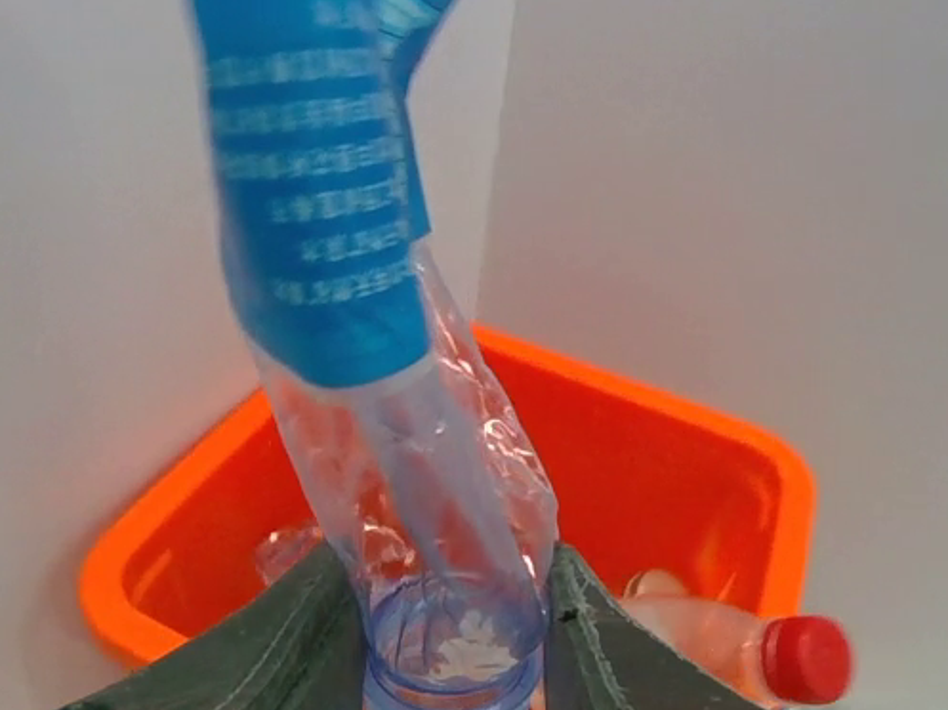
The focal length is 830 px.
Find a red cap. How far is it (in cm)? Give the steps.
Position in the image: (807, 665)
Edge pixels: (762, 660), (851, 660)
Apparent span = 851 − 762 = 89 px
Physical span ≈ 3.1 cm
Depth = focal length × physical span / apparent span = 830 × 3.1 / 89 = 28.9 cm
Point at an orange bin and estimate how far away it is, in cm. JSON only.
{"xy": [683, 489], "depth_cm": 51.6}
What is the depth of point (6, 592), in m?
0.36
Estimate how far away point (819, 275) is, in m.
0.56
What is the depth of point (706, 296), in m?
0.62
